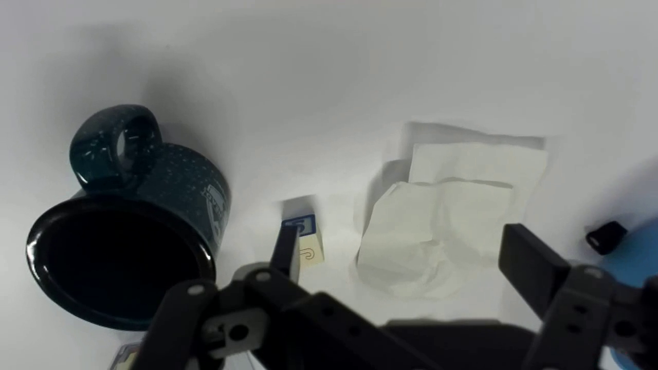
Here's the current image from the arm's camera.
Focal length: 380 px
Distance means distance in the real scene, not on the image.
how far away is point (432, 117) from point (450, 174)
Answer: 5.0 centimeters
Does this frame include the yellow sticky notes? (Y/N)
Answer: N
What is the depth value of the mug cup?
Answer: 23.9 centimeters
